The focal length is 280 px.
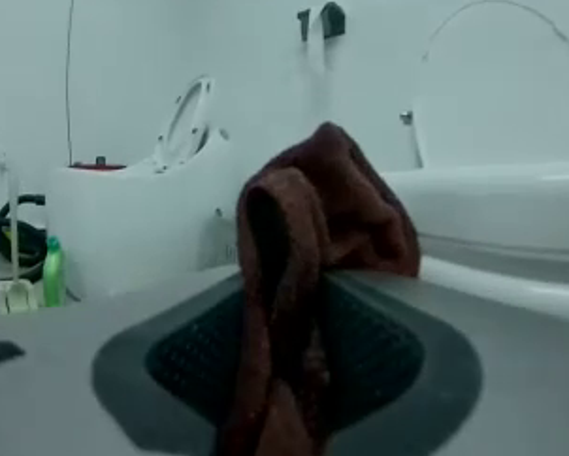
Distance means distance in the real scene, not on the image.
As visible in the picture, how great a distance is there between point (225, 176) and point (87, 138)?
91.4 cm

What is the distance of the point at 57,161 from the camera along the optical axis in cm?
120.2

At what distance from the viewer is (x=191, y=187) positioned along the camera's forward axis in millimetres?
898

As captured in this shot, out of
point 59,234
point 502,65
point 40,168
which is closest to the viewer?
point 502,65

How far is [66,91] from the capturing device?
1133 mm

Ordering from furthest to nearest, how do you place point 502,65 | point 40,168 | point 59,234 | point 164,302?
1. point 40,168
2. point 59,234
3. point 502,65
4. point 164,302

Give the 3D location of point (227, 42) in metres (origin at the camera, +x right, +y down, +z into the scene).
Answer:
(-0.333, -1.012, 1.331)

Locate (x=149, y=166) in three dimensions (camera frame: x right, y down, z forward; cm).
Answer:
(-57.0, -23.0, 112.2)

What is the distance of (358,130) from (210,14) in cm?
130.2

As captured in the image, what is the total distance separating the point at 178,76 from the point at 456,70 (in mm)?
1661

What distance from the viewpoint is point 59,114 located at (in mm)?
1142

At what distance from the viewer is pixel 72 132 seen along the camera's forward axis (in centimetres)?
121.7

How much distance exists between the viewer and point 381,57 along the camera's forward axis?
874 millimetres

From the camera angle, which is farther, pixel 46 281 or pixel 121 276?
pixel 121 276

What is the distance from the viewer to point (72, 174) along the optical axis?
2.311 feet

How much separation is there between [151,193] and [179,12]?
1485 millimetres

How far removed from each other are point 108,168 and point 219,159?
2.060ft

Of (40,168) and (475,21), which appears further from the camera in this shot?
(40,168)

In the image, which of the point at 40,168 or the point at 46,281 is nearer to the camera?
the point at 46,281

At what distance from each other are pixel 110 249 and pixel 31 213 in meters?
0.77

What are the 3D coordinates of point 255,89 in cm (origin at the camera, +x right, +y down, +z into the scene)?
(-14.4, -65.4, 124.7)

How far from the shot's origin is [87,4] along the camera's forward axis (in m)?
1.04

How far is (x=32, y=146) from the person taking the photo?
1092mm
